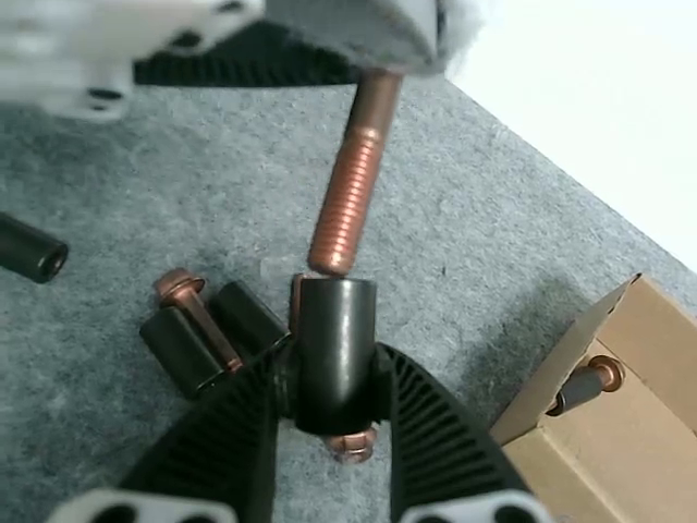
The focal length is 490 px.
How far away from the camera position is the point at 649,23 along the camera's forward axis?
0.351 m

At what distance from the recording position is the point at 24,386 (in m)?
0.163

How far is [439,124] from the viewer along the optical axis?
38.5 centimetres

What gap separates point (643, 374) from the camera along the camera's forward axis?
291 millimetres

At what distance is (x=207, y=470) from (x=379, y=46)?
0.077m

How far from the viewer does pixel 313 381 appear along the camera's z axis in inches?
4.60

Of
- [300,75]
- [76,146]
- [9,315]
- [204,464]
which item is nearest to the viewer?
[204,464]

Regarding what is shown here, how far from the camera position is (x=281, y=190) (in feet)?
0.880

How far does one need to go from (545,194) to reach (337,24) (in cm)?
34.4

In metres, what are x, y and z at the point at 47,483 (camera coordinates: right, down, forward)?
(-0.096, 0.068, 0.149)

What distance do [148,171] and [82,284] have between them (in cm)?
7.1

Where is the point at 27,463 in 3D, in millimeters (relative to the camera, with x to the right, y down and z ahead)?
(-103, 62, 150)

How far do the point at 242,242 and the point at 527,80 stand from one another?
11.69 inches

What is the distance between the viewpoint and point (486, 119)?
16.61 inches

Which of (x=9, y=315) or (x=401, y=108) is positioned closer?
(x=9, y=315)

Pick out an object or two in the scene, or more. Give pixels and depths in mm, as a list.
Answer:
- loose bolt [194,308]: 193 mm

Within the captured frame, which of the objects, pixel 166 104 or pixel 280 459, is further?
pixel 166 104

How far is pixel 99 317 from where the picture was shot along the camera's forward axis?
18.7 cm
